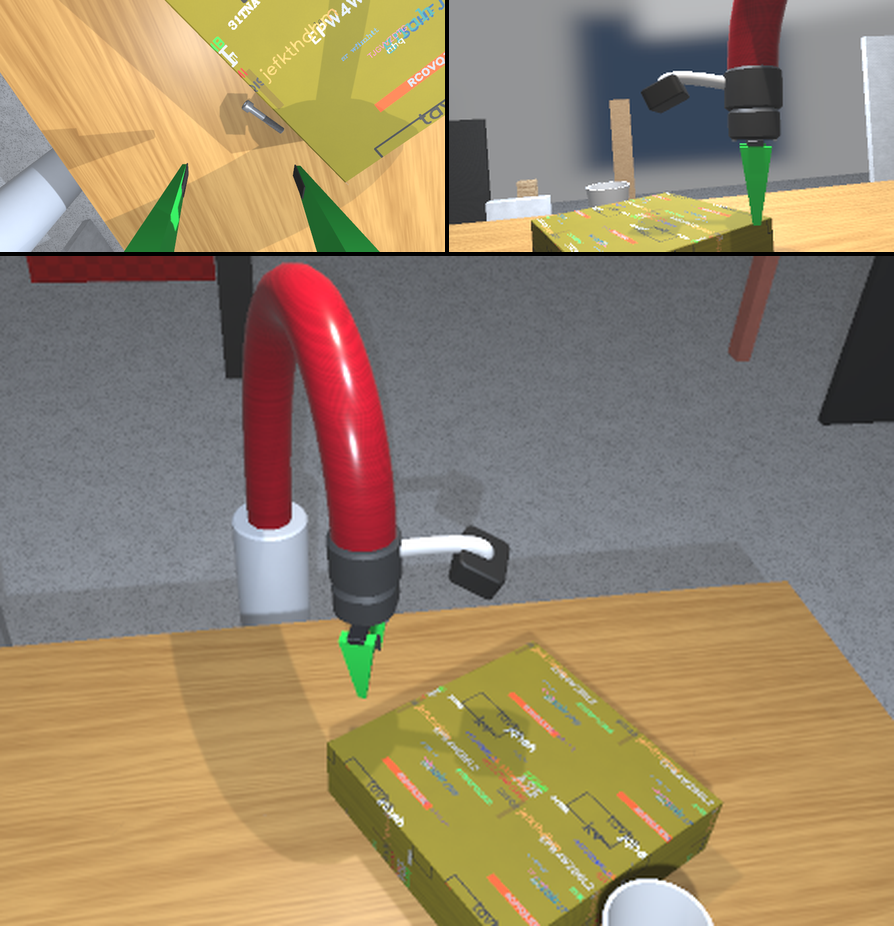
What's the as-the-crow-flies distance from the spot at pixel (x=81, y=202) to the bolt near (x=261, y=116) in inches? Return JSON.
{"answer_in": 54.2}
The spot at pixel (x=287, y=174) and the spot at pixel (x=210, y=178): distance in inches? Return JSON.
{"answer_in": 2.9}
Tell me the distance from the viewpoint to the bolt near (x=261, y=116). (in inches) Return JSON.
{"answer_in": 8.5}
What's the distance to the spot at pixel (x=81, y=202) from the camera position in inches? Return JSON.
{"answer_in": 51.5}
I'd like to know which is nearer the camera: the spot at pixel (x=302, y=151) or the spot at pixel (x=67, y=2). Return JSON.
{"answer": "spot at pixel (x=67, y=2)"}
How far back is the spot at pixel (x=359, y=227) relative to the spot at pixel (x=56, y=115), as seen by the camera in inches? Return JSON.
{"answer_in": 1.5}
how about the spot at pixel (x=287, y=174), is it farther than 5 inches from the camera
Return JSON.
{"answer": true}
